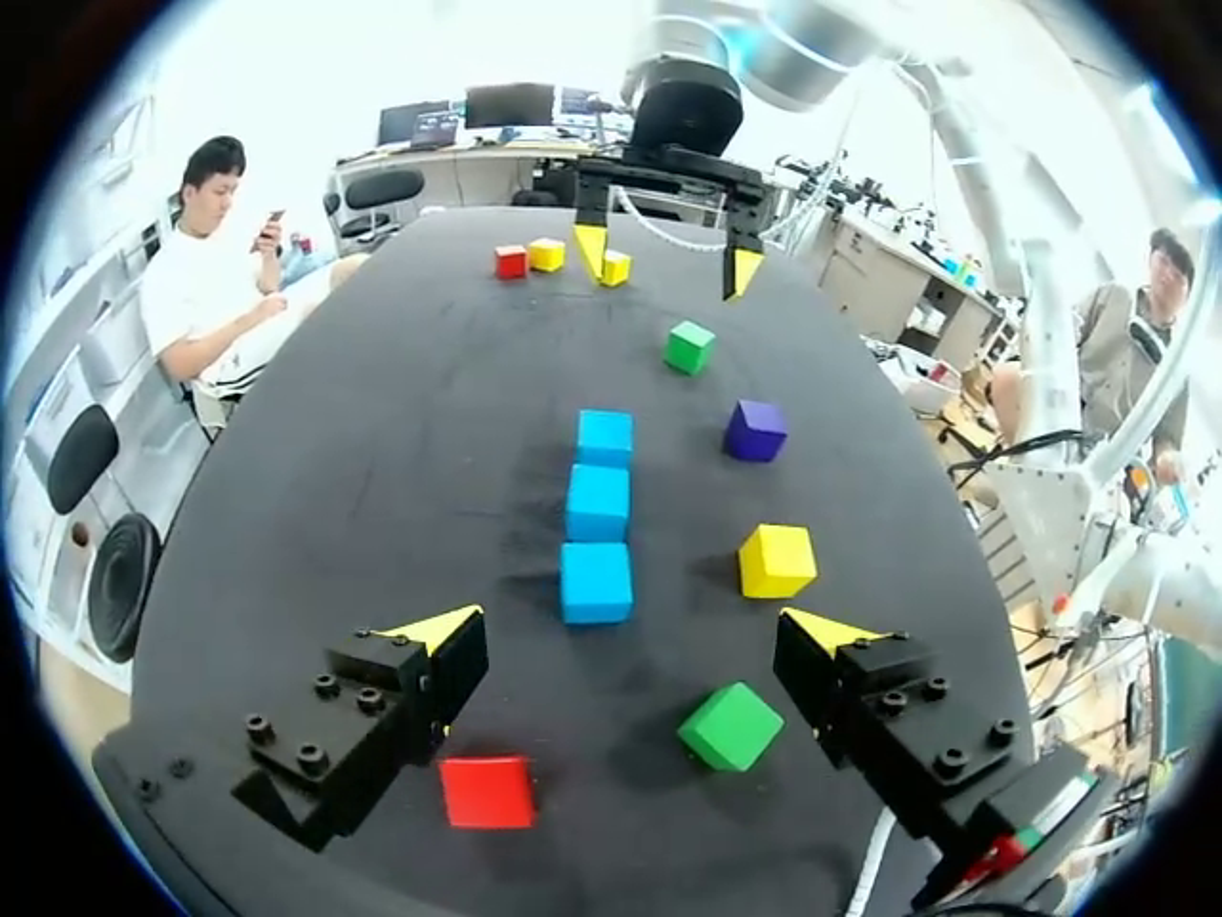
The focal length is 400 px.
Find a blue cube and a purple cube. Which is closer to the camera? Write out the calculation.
Blue cube: at (596, 572), depth: about 17.7 cm
Purple cube: at (757, 434), depth: about 25.9 cm
Depths: 17.7 < 25.9
Answer: blue cube
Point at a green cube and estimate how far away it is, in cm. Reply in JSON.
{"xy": [690, 344], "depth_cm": 31.4}
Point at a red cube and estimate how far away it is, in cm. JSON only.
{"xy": [485, 791], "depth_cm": 10.7}
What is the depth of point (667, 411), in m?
0.298
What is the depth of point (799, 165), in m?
1.776
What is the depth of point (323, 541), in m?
0.184
